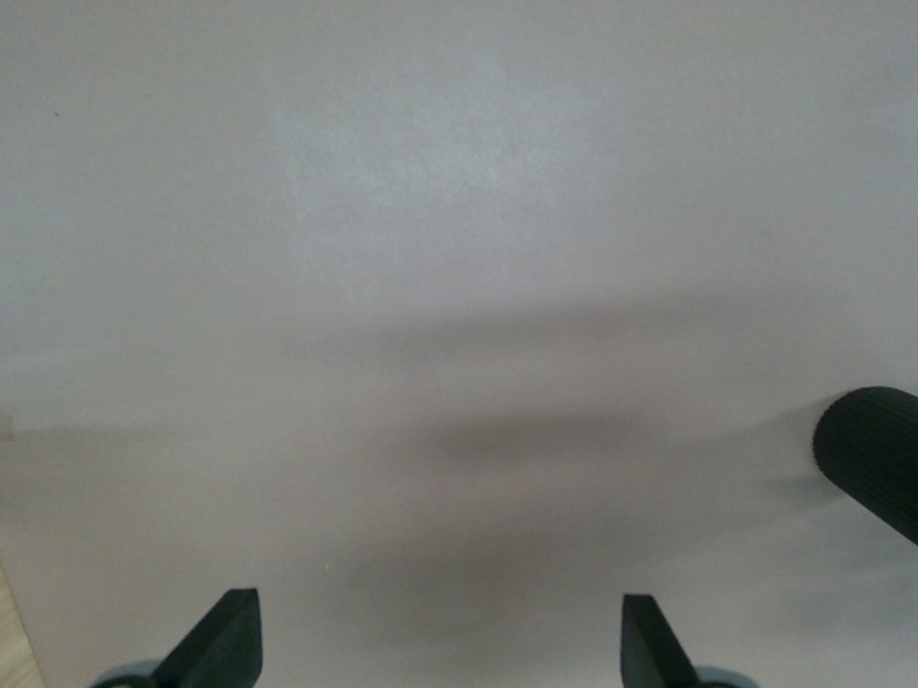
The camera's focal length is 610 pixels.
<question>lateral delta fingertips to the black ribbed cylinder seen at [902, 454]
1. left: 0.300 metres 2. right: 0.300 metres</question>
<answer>2</answer>
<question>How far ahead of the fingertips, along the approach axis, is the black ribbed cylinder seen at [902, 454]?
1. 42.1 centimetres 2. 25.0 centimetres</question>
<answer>2</answer>
